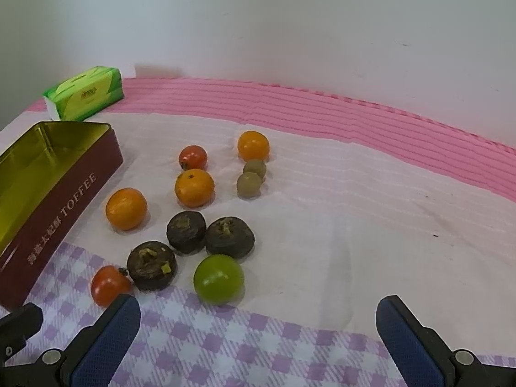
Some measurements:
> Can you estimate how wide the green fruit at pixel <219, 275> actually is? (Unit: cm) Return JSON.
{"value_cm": 3.7}
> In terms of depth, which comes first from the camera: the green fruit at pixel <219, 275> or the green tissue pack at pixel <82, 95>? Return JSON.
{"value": "green fruit"}
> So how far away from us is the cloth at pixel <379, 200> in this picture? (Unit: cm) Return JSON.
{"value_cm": 28.1}
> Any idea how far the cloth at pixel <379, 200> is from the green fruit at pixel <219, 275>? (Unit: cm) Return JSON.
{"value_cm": 19.0}
